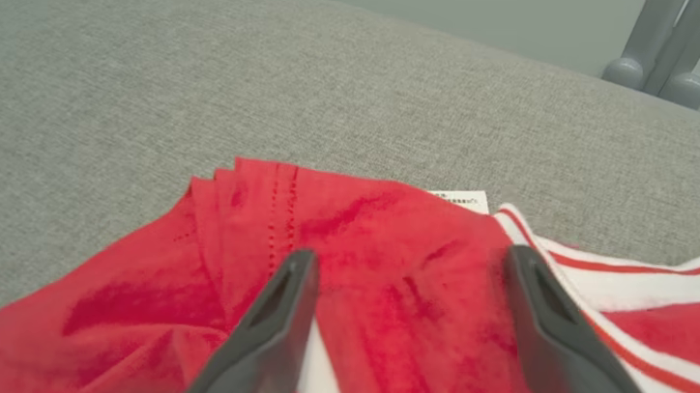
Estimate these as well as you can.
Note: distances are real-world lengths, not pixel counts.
* **point-to-point distance the point at [209, 384]–the point at [245, 189]:** 78 millimeters
* **the point at [245, 189] depth value:** 145 millimeters
* **depth to the point at [554, 94]:** 249 millimeters
* **d(the point at [678, 233], the point at [107, 359]):** 203 millimeters
* **direct distance the point at [98, 78]–the point at [554, 94]:** 232 millimeters
* **nearest pick (the point at [98, 78], the point at [48, 356]):** the point at [48, 356]
